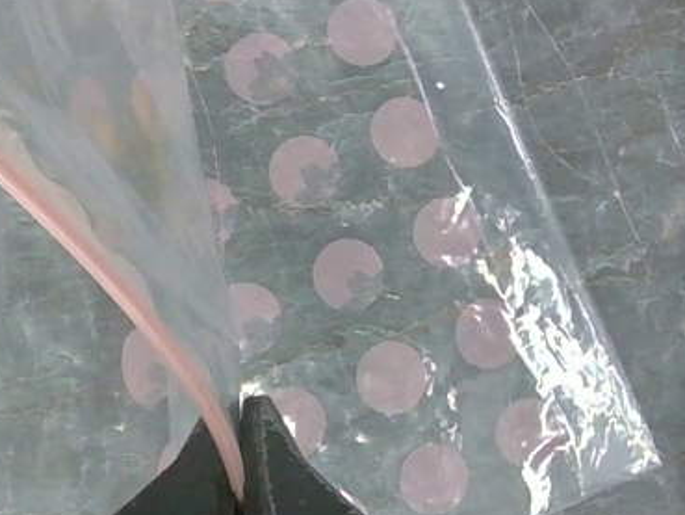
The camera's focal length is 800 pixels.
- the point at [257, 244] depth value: 11 in
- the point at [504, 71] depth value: 13 in
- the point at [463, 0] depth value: 12 in
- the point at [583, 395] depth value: 12 in
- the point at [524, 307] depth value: 12 in
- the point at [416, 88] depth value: 12 in
